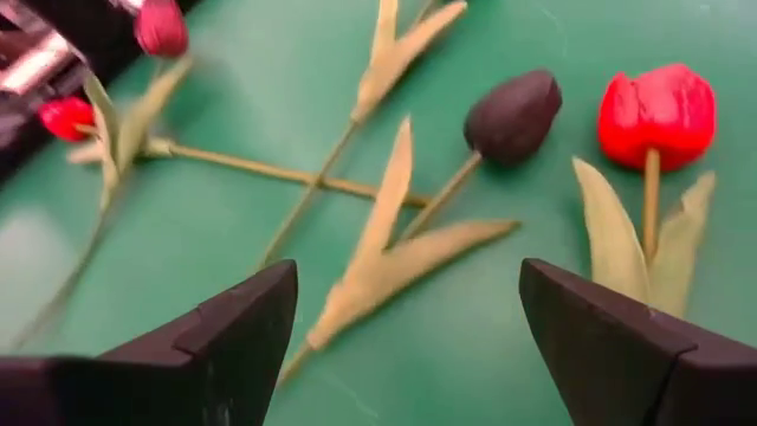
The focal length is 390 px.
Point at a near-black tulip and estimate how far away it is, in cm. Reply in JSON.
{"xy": [512, 115], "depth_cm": 15.9}
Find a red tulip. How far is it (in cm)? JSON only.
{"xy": [659, 113], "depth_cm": 14.5}
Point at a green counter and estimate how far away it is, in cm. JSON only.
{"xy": [474, 354], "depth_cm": 14.8}
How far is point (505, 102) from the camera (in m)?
0.16
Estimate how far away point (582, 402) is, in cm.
7.7
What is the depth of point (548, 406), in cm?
13.2
